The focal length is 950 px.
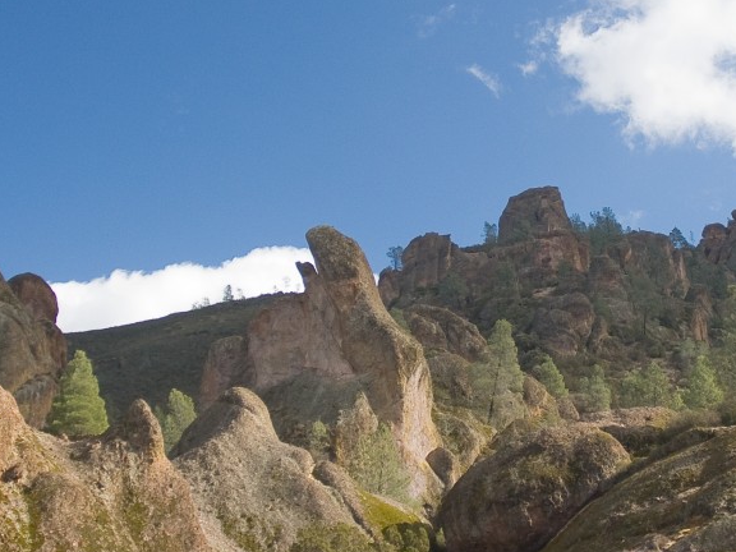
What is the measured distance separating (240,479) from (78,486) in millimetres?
12926

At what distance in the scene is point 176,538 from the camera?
2531 centimetres

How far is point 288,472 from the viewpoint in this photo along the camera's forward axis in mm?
37463

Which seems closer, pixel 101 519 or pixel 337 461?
pixel 101 519

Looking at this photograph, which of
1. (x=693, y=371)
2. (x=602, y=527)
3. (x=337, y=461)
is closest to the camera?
(x=602, y=527)

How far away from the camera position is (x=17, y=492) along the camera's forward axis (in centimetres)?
2253

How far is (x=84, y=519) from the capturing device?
22.9 metres

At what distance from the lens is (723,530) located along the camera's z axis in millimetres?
27420

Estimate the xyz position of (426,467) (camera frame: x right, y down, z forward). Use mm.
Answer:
(4038, 12954, 63869)

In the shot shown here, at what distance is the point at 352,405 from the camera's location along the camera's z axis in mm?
62989

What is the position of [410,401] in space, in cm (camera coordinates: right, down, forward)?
(312, 885, 6632)

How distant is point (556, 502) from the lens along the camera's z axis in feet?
130

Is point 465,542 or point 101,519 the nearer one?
point 101,519

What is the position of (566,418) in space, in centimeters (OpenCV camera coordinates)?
(1646, 1177, 7680)

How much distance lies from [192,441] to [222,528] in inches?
465

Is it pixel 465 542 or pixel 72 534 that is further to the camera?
pixel 465 542

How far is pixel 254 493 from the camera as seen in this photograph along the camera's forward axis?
35.6m

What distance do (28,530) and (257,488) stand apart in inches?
584

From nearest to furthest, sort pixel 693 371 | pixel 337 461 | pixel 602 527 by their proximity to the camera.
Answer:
pixel 602 527, pixel 337 461, pixel 693 371

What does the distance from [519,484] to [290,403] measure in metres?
30.8

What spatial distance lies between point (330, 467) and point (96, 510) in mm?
20014

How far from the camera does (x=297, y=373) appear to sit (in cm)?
7492

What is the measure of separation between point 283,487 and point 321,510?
1.74 metres
